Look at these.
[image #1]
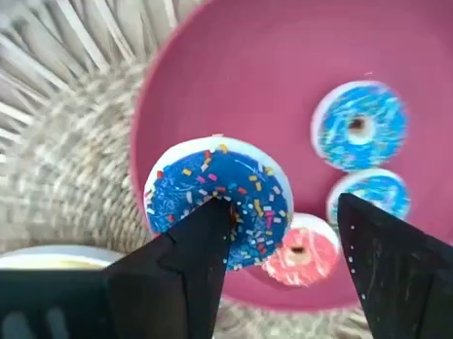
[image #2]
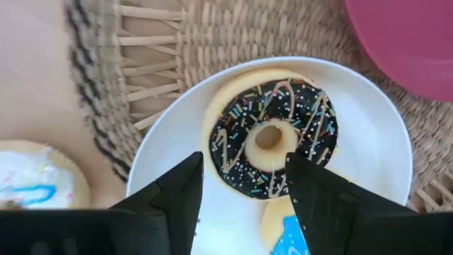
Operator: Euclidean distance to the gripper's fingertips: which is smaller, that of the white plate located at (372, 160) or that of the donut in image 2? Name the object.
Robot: donut
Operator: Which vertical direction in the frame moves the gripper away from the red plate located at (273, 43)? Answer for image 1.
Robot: down
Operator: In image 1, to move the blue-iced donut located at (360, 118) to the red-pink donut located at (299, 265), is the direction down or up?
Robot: down
